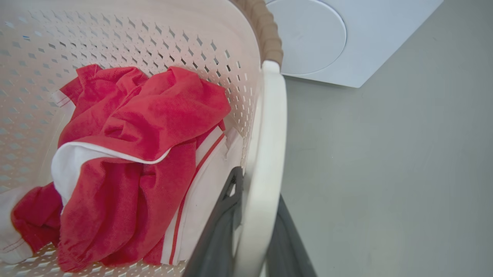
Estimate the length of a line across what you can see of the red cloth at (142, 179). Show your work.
True span ≈ 19.4 cm
Edge pixels: (140, 259), (145, 76)
Apparent span = √((145 − 140)² + (259 − 76)²) = 183 px
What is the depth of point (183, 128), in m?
0.178
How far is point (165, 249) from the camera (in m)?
0.200
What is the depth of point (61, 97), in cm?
21.5
